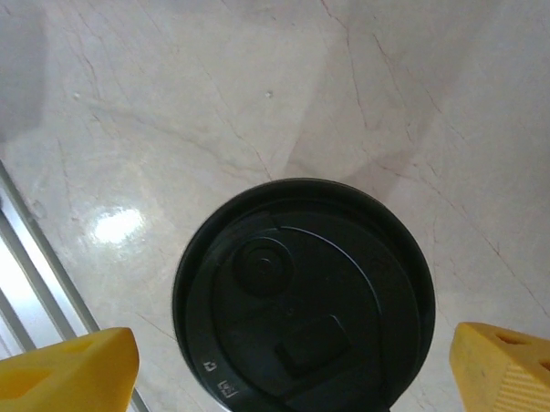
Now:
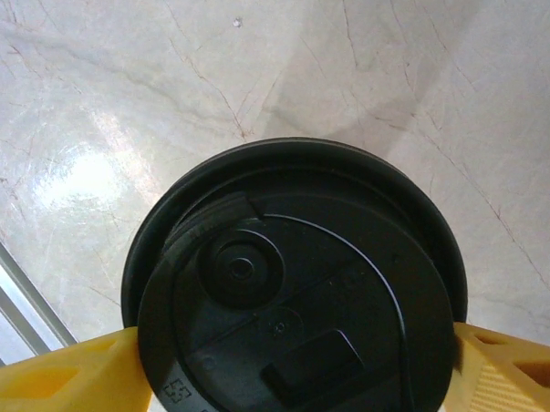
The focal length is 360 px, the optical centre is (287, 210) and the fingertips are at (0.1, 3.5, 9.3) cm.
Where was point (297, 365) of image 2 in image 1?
[304, 344]
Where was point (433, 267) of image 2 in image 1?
[403, 272]
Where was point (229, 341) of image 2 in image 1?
[252, 321]
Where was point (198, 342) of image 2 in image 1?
[229, 321]
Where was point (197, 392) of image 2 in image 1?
[226, 362]
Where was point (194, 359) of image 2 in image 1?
[225, 335]
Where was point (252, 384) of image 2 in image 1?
[267, 357]
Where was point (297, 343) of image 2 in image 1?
[303, 324]
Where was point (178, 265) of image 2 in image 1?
[219, 261]
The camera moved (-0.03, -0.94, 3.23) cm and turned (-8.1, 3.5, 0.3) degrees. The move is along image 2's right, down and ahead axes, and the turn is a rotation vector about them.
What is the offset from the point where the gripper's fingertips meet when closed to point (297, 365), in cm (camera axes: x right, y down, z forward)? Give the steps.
Match in image 1: (304, 344)
Lens distortion: small
Without the rotation = (304, 344) rotated by (8.1, -3.5, -0.3) degrees = (282, 288)
Parallax in y = 288 - 365 = -77 px
Pixels from centre = 288 - 210 = 78 px
Depth = (focal length * move down - pixels from centre * move ahead) / parallax = (360 * (-0.94) - 78 * 3.23) / (-77) = (-338.4 - 251.94) / (-77) = -590.34 / (-77) = 7.7 cm
Right of the camera = (x - centre x) * depth / focal length = (297 - 287) * 7.7 / 360 = 0.2 cm
Down from the camera = (y - centre y) * depth / focal length = (365 - 210) * 7.7 / 360 = 3.3 cm
Offset = (right, down, depth) - fingertips = (0.2, 3.3, 7.7) - (0.1, 3.5, 9.3) = (0.1, -0.2, -1.6) cm
Is that point where the fingertips would close? yes
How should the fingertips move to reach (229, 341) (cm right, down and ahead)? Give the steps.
Match in image 1: (252, 321)
Lens distortion: small
Without the rotation = (252, 321) rotated by (8.1, -3.5, -0.3) degrees = (232, 268)
Parallax in y = 268 - 341 = -73 px
Pixels from centre = 268 - 210 = 58 px
Depth = (focal length * move down - pixels from centre * move ahead) / parallax = (360 * (-0.94) - 58 * 3.23) / (-73) = (-338.4 - 187.34) / (-73) = -525.74 / (-73) = 7.2 cm
Right of the camera = (x - centre x) * depth / focal length = (229 - 287) * 7.2 / 360 = -1.2 cm
Down from the camera = (y - centre y) * depth / focal length = (341 - 210) * 7.2 / 360 = 2.6 cm
Offset = (right, down, depth) - fingertips = (-1.2, 2.6, 7.2) - (0.1, 3.5, 9.3) = (-1.3, -0.9, -2.1) cm
Is that point where the fingertips would close? maybe
